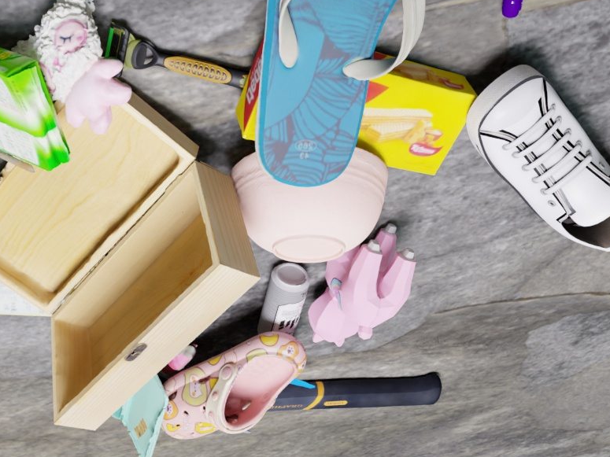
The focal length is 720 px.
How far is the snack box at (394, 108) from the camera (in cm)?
64.0
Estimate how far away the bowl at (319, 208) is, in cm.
67.1
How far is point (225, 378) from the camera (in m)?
0.765
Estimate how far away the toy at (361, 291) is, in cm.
77.0
